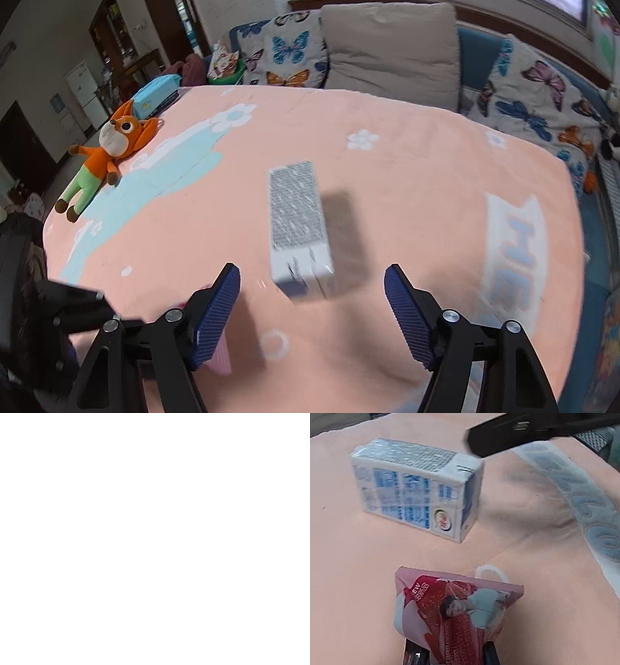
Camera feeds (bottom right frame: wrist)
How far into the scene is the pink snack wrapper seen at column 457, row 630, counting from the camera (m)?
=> About 0.103 meters.
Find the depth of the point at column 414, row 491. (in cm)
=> About 20.1 centimeters.
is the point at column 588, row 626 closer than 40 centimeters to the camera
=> Yes.
